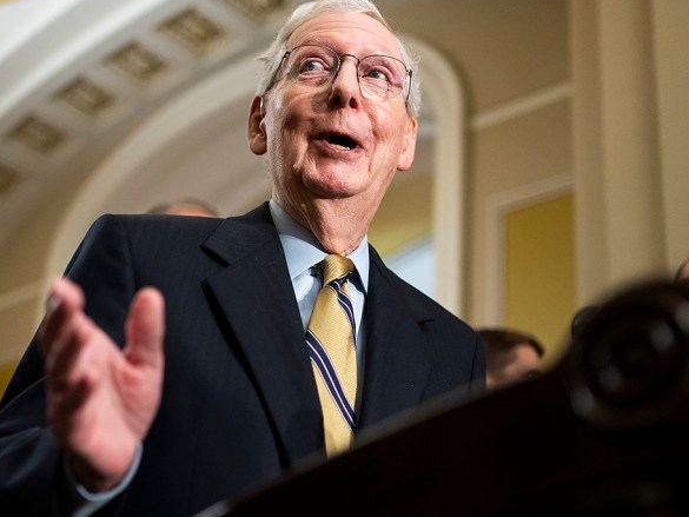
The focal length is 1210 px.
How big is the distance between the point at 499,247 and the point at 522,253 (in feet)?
0.44

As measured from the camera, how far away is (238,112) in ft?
26.4

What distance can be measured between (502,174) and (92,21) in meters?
2.87

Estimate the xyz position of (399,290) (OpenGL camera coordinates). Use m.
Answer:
(0.08, -0.04, -1.66)

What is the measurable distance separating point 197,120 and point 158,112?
1.27ft

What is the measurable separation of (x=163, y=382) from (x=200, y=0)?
20.5ft

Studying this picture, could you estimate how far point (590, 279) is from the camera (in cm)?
398

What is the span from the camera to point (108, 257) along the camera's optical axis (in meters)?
1.36

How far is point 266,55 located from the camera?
190 centimetres

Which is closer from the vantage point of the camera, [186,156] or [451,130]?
[451,130]

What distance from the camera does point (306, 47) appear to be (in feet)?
5.78

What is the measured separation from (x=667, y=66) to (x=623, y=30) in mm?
305

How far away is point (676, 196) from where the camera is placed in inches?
142

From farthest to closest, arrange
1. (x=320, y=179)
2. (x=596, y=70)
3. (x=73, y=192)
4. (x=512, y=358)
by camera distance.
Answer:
1. (x=73, y=192)
2. (x=596, y=70)
3. (x=512, y=358)
4. (x=320, y=179)

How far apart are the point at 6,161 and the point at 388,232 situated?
2.80m

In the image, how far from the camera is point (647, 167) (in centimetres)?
378

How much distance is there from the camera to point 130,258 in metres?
1.37

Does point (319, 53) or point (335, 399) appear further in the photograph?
point (319, 53)

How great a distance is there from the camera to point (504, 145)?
6.48 meters

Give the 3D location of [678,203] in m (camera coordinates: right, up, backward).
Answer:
(0.98, 0.16, -3.58)

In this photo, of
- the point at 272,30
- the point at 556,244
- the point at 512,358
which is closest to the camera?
the point at 512,358

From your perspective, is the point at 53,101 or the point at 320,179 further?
the point at 53,101

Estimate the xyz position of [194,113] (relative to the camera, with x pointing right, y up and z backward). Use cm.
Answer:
(-100, 97, -805)
